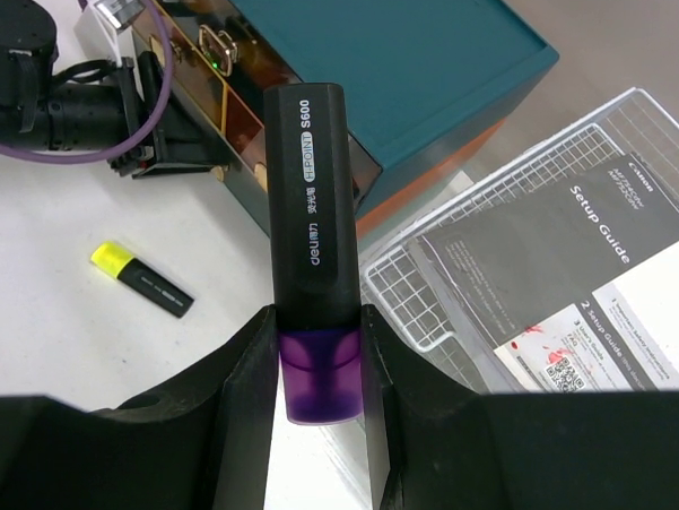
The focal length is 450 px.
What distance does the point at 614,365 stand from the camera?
0.940 feet

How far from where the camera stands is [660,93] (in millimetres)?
427

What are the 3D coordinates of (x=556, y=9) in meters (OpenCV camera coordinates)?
(0.222, -0.251, 0.455)

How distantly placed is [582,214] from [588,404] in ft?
1.157

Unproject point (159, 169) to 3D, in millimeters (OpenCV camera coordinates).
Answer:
(-181, -86, 447)

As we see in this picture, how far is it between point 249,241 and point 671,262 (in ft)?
1.266

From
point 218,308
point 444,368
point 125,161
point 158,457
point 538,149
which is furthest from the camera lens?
point 218,308

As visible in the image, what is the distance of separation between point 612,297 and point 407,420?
33.0cm

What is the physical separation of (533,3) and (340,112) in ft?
1.478

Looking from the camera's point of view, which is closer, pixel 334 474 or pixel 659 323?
pixel 659 323

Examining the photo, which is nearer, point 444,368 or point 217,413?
point 217,413

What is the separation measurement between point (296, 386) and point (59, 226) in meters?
0.413

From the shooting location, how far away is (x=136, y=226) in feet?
1.521

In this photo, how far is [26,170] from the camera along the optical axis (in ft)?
1.497

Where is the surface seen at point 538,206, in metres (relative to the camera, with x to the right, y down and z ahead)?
(0.148, -0.036, 0.332)

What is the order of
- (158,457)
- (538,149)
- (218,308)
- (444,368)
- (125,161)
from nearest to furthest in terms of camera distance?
1. (158,457)
2. (444,368)
3. (538,149)
4. (125,161)
5. (218,308)

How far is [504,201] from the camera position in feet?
1.066

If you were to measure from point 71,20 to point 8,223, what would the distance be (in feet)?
0.930

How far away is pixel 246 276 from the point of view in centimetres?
47.4

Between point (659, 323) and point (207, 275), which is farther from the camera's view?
point (207, 275)

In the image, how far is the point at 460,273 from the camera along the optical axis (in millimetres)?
284

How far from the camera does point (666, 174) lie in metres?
0.391

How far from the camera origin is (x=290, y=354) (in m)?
0.134
